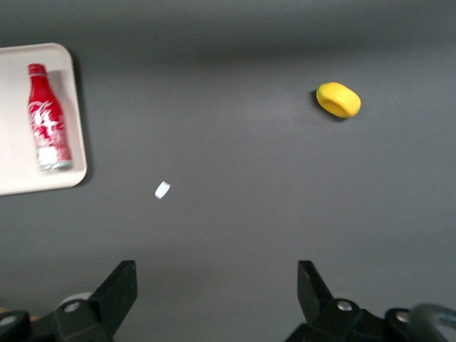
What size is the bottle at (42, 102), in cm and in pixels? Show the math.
Real size ~ 18.9 cm
Edge pixels: (35, 63), (56, 168)
Size in the image = sqrt((56 - 35)**2 + (168 - 63)**2) = 107 px
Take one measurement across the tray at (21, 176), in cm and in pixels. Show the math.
Real size ~ 27.3 cm
Edge pixels: (30, 45), (44, 189)
Size in the image = sqrt((44 - 30)**2 + (189 - 45)**2) = 145 px
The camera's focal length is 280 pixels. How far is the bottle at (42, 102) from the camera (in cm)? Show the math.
Distance from the camera = focal length * real size / size in the image = 280 * 18.9 / 107 = 49.5 cm
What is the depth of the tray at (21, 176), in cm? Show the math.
Distance from the camera = focal length * real size / size in the image = 280 * 27.3 / 145 = 52.7 cm
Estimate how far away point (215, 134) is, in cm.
53.0
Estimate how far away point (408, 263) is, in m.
0.55
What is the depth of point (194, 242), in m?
0.54
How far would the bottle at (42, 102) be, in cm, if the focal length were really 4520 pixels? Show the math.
Distance from the camera = focal length * real size / size in the image = 4520 * 18.9 / 107 = 798.4 cm
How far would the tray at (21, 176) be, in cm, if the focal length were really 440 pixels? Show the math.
Distance from the camera = focal length * real size / size in the image = 440 * 27.3 / 145 = 82.8 cm
